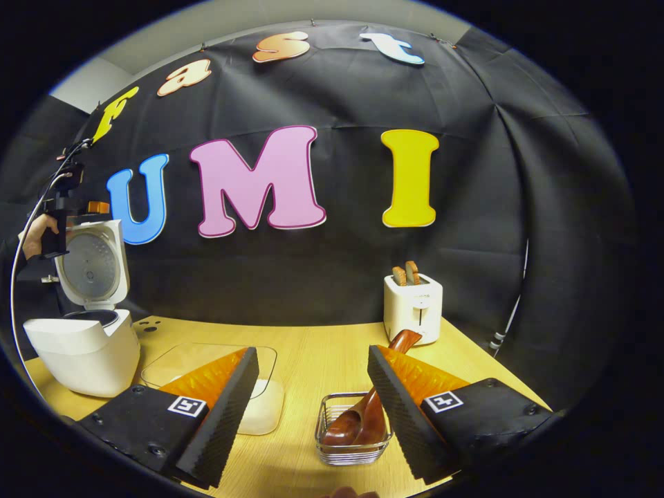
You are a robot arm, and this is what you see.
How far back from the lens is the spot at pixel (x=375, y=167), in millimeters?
530 millimeters.

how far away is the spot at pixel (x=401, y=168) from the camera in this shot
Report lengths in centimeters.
52.4 centimeters.

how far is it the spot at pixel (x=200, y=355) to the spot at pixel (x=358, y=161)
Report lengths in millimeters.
702 millimeters.

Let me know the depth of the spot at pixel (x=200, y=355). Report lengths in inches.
17.6 inches.

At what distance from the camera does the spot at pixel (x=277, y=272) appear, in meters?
0.614 meters.

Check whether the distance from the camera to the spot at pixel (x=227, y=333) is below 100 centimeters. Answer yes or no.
Yes.

